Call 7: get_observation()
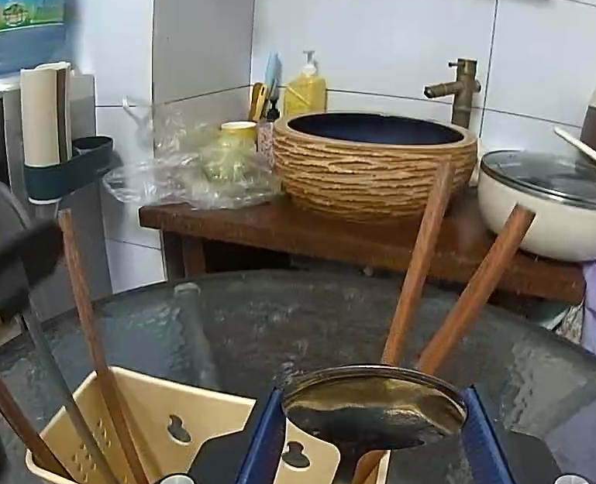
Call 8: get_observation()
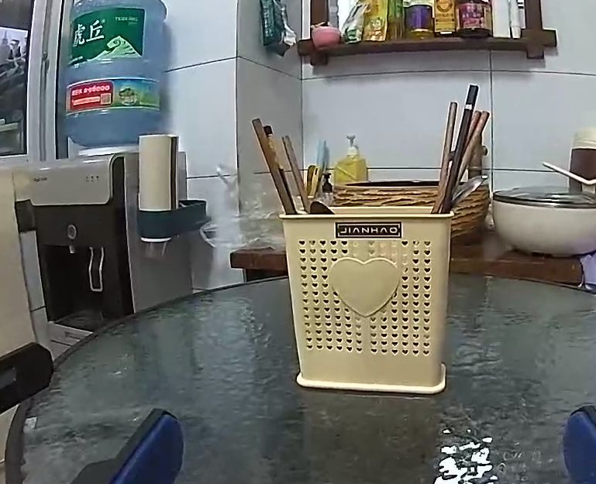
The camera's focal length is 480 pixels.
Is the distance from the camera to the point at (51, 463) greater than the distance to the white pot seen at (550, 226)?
no
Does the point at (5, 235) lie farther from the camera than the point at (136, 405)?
yes
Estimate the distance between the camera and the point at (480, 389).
39.2 centimeters
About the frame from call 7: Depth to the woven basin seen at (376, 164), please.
72.9 centimeters
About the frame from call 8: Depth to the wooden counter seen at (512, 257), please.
93.5 centimeters
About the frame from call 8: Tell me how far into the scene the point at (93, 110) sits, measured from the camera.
104.8 centimeters
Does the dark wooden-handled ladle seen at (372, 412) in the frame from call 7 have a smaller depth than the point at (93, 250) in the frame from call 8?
yes
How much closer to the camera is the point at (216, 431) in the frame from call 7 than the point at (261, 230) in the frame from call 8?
96.6 centimeters
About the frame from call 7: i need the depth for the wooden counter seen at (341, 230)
78.5 centimeters
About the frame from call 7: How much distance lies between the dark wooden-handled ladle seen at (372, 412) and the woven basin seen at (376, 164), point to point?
64.3 centimeters
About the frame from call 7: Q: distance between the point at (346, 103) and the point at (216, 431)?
103.5 centimeters
